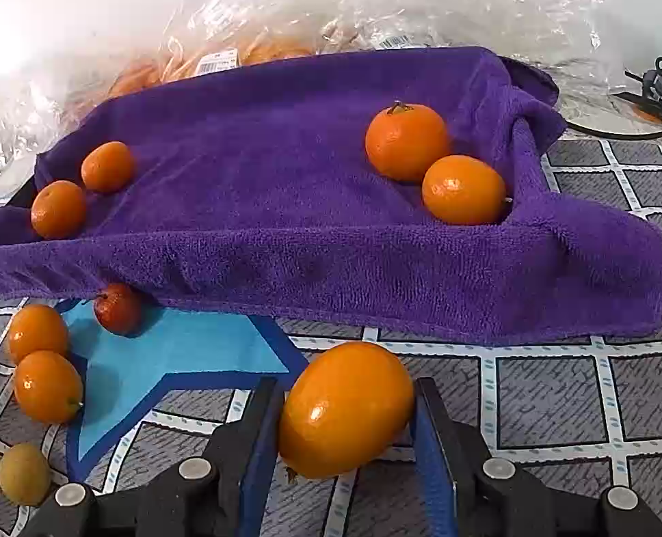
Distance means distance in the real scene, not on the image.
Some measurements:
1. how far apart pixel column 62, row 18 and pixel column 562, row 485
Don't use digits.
Seven hundred nineteen millimetres.
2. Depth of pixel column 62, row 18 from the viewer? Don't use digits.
Four hundred forty-two millimetres.
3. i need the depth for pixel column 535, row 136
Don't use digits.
One hundred eighty-four millimetres.
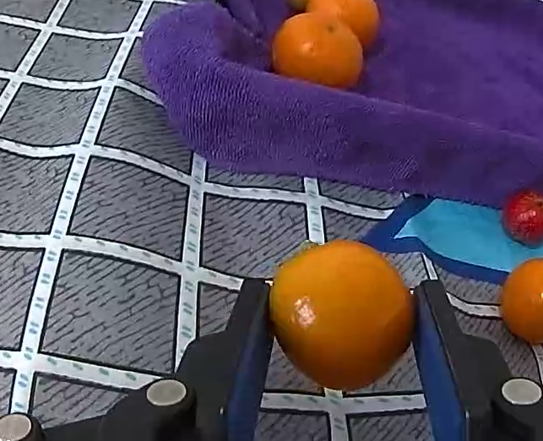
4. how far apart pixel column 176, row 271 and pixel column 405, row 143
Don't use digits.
Ninety-four millimetres.
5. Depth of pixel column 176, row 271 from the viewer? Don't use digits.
One hundred fifty-seven millimetres.
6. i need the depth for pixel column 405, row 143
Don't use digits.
One hundred eighty-five millimetres.
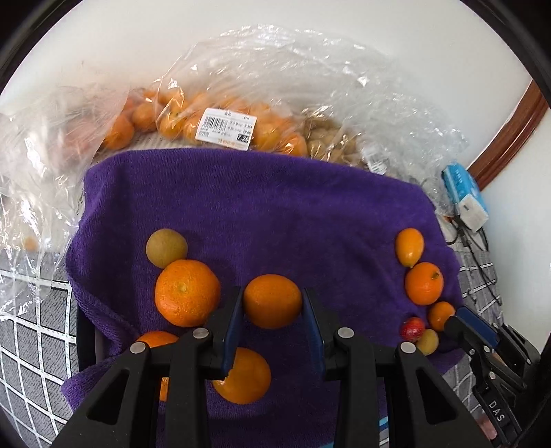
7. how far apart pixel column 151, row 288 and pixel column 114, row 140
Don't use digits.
One hundred sixty-one millimetres.
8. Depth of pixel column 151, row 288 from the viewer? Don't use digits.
One hundred twenty-two millimetres.
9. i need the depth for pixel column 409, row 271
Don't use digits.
One hundred seventy-five millimetres.
